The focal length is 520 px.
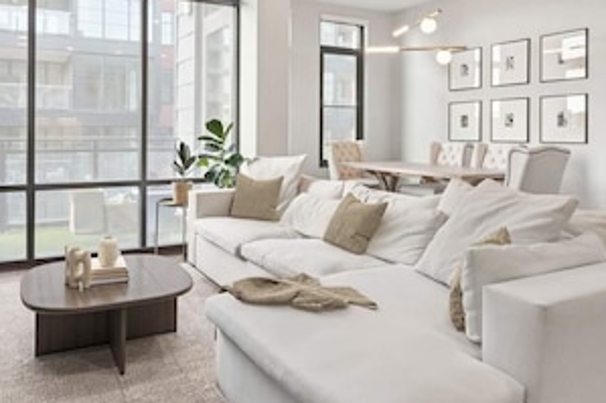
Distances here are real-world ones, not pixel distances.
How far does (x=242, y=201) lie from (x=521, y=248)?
2647 millimetres

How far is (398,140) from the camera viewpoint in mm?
8583

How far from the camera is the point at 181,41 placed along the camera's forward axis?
16.4 feet

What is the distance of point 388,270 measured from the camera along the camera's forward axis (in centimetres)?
280

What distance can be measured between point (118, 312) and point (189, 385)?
50 cm

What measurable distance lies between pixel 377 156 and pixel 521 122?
248 cm

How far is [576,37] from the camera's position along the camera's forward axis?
5900mm

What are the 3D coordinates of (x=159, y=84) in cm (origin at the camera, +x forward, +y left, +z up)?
(492, 142, 116)

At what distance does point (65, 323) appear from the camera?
285 centimetres

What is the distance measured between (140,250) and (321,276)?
272cm

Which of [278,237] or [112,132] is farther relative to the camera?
[112,132]

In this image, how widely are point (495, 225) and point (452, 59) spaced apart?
5490 millimetres

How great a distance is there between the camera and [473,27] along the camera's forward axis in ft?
23.4

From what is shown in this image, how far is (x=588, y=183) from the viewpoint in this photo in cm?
608

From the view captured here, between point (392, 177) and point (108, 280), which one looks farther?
point (392, 177)

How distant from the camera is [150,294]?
2.71 m

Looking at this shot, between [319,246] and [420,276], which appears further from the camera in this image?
[319,246]

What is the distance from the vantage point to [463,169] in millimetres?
6060

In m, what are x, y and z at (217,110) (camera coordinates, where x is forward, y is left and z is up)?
(5.33, 0.90, 0.97)

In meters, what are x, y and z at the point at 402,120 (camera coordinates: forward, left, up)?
(8.46, -1.57, 1.36)

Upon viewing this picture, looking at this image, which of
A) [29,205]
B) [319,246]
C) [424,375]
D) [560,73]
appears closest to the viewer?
[424,375]

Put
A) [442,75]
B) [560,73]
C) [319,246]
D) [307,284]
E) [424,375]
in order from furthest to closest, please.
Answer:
[442,75] → [560,73] → [319,246] → [307,284] → [424,375]

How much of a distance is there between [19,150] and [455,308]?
3900 millimetres
